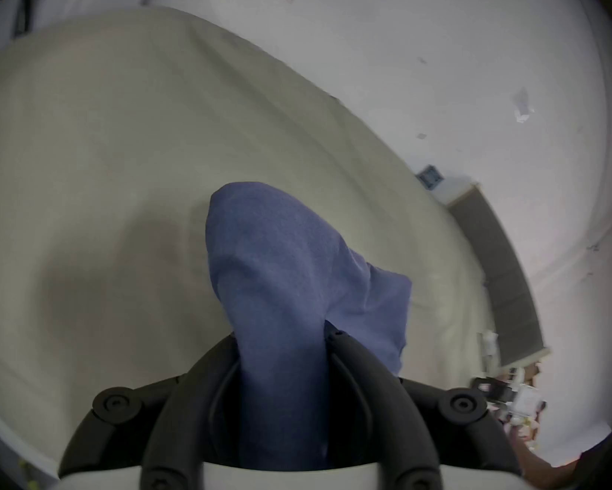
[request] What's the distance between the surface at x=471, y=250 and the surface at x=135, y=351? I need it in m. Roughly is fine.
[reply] 1.45 m
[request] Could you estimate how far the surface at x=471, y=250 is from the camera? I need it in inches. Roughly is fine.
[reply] 41 in
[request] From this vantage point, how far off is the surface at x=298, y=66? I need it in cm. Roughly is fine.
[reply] 73 cm
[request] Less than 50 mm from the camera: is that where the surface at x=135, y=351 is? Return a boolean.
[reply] False
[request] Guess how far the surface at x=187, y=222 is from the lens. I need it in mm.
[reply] 151 mm
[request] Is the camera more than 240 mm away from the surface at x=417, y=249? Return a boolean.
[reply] True
